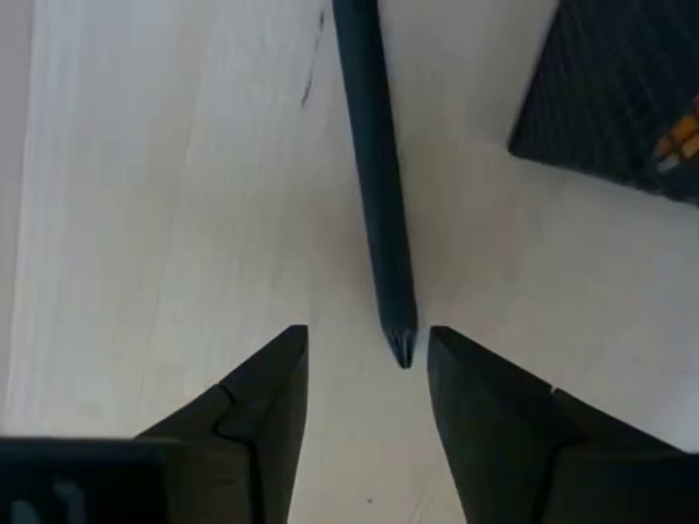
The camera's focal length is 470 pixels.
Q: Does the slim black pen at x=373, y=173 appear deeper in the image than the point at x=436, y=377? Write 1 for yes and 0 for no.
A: 1
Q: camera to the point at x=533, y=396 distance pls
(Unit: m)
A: Its depth is about 0.074 m.
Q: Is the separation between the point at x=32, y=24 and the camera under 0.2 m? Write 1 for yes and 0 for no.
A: 1
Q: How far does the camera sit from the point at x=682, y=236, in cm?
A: It's 11.8 cm away.
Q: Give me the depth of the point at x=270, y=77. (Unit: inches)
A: 4.6 in or so.
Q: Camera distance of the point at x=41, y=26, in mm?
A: About 117 mm.
